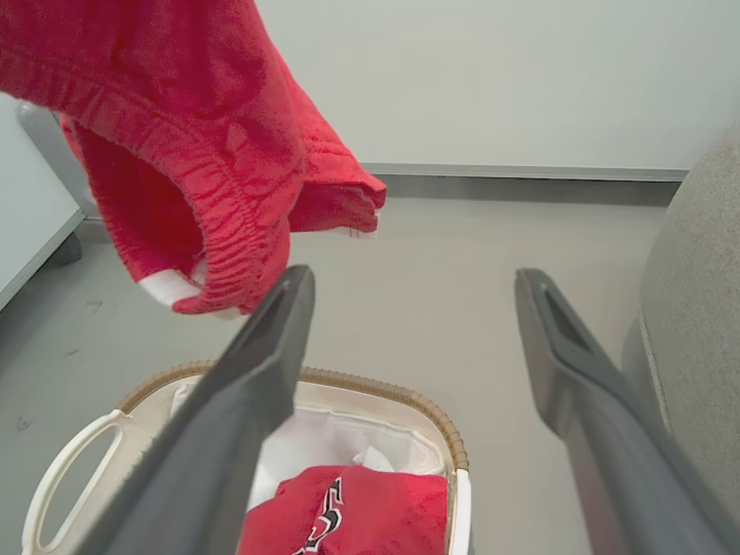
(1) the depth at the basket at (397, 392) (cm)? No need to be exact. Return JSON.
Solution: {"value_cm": 40}
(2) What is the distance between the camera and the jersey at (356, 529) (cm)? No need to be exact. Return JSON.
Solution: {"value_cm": 33}
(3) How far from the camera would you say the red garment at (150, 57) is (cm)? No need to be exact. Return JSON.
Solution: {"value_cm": 12}
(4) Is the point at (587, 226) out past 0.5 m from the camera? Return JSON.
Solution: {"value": true}
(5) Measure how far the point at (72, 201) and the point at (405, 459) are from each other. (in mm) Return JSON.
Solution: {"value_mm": 607}
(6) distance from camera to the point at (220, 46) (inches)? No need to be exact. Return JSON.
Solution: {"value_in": 5}
